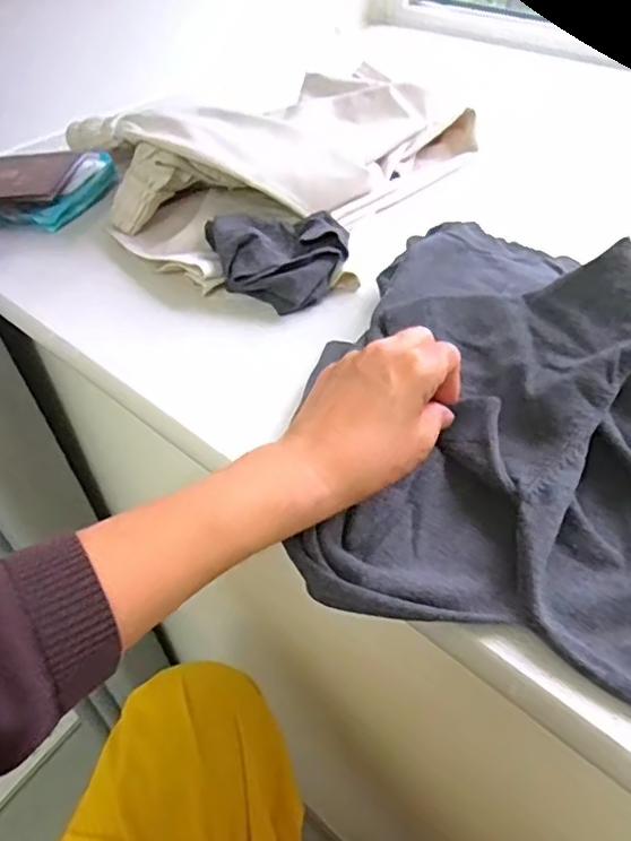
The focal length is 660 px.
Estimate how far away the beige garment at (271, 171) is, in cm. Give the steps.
Edge pixels: (110, 215), (476, 135)
Real size ≈ 37.9 cm
Size in pixels = √((476 − 110)² + (215 − 135)²) = 375 px
Distance = focal length × real size ÷ size in pixels = 660 × 37.9 ÷ 375 = 66.7 cm
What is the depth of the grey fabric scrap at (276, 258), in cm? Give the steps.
Edge pixels: (206, 239), (348, 239)
Real size ≈ 12.2 cm
Size in pixels = 348 − 206 = 142 px
Distance = focal length × real size ÷ size in pixels = 660 × 12.2 ÷ 142 = 56.7 cm
